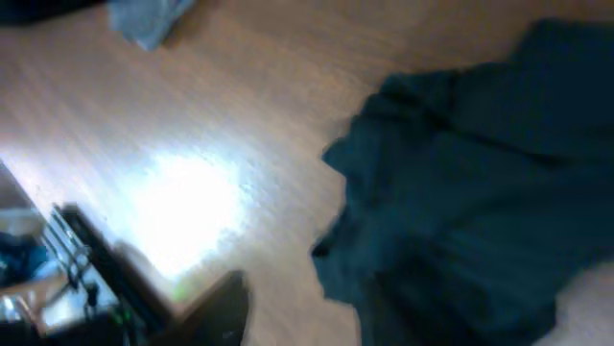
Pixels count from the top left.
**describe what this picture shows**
A blurry view of a dark, crumpled piece of fabric on a brown wood-like surface, with a bright glare on the left, a small grayish item near the top and dark gripper-like parts at the bottom.

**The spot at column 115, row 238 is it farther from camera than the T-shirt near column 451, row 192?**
Yes.

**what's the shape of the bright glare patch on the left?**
It's a roughly round blob with soft, fuzzy edges.

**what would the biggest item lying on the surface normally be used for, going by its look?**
probably wearing, as clothing

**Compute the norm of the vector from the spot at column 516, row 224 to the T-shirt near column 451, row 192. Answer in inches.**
1.5

